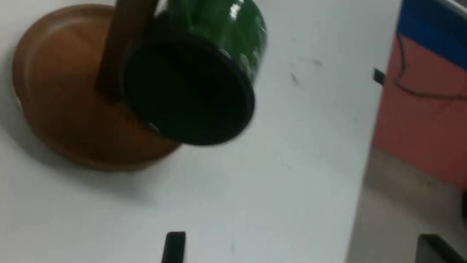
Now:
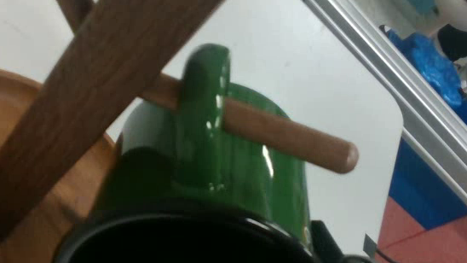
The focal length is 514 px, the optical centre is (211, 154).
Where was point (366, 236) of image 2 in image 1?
[375, 69]
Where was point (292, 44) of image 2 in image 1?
out of view
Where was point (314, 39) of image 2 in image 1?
out of view
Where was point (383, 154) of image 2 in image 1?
[388, 5]
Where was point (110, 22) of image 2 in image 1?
out of view
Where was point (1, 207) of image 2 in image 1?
[116, 73]
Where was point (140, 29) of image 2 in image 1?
out of view
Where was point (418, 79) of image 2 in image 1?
out of view
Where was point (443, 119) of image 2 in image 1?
out of view
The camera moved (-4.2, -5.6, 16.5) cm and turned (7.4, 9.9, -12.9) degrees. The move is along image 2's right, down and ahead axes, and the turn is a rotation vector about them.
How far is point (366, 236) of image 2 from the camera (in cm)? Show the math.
Same point in image 1: (375, 69)
Lens distortion: small
Without the rotation = (375, 69) rotated by (-7.4, -9.9, 12.9) degrees = (288, 165)
Disparity in x = 288 - 366 = -78 px
Pixels from centre = 288 - 211 = 77 px
Depth = (focal length × move right - pixels from centre × move ahead) / disparity = (514 × (-4.2) - 77 × 16.5) / (-78) = (-2158.8 - 1270.5) / (-78) = -3429.3 / (-78) = 44.0 cm
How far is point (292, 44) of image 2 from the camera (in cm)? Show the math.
Same point in image 1: out of view, so can't triangulate
Depth ≈ 50.2 cm
